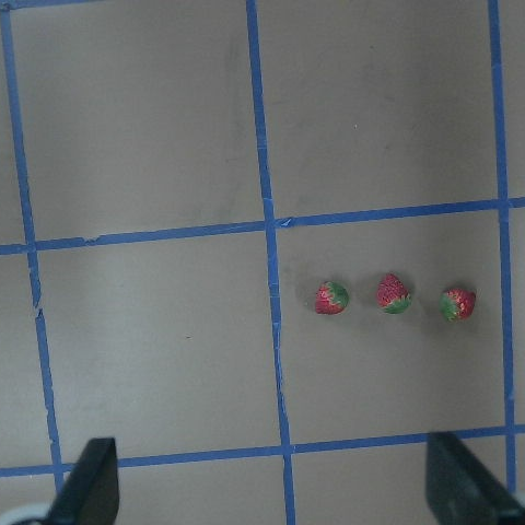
the strawberry at [393, 294] L/R of the gripper:
Right
the strawberry at [393, 294] along-axis offset from the jaw tips:
33 cm
